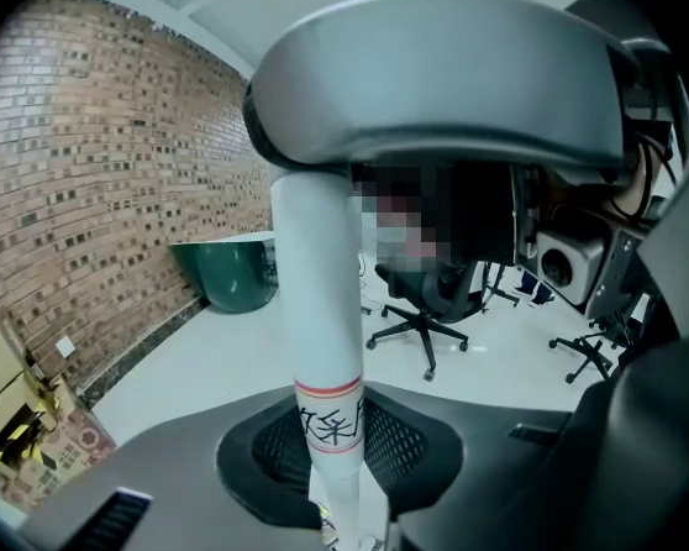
Could you estimate how far the spot at pixel <216, 197> is from the camera?
~1.53 metres.
the depth at the spot at pixel <269, 268>?
~1.49 metres.
I'd like the distance from the camera to the spot at pixel <200, 132>.
~1.15 metres.
What is the depth value of the spot at pixel <210, 131>?
~1.25 metres.
Determine the distance from the spot at pixel <216, 197> to the spot at pixel <477, 267>.
~2.13 metres.
Is the separation between the spot at pixel <495, 279> and the camera under 1.2 metres?
No.
the spot at pixel <172, 272> or the spot at pixel <477, 267> nearer to camera
The spot at pixel <477, 267>.
